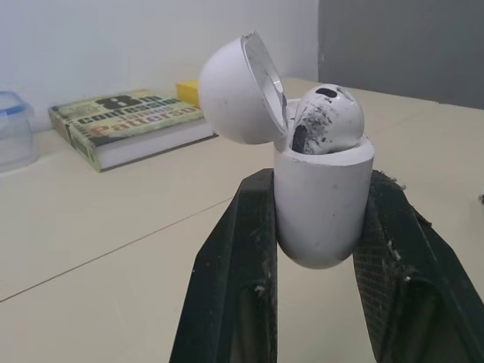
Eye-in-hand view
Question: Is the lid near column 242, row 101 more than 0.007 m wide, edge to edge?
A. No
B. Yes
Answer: B. Yes

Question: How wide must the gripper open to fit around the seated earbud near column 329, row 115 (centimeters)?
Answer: 1.4 cm

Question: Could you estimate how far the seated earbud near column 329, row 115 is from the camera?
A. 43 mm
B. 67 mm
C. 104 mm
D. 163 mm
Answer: B. 67 mm

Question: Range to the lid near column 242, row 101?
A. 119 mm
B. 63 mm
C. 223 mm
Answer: B. 63 mm

